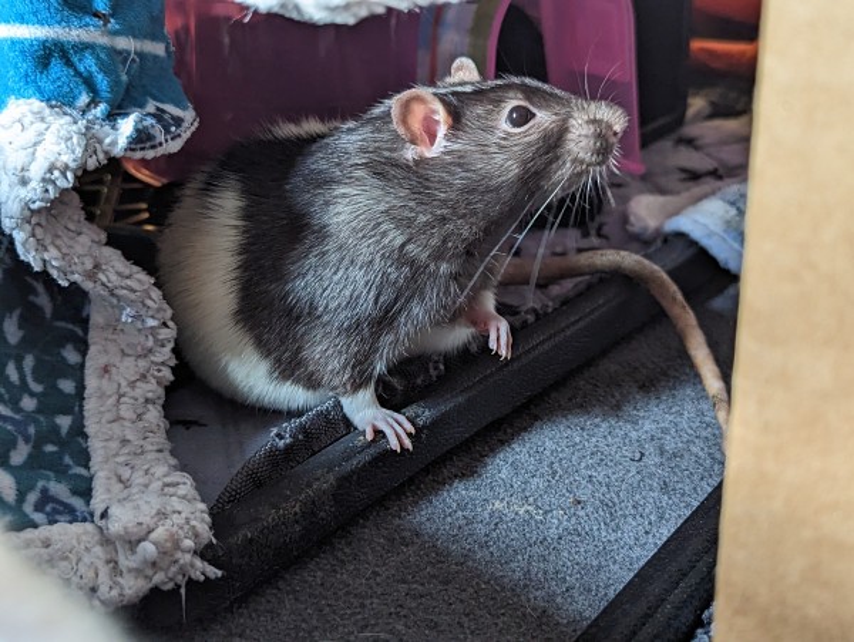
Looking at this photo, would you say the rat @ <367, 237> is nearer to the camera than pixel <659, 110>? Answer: Yes.
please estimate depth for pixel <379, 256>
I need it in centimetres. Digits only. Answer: 55
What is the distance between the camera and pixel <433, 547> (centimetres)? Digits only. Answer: 56
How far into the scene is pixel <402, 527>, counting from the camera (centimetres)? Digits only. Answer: 57
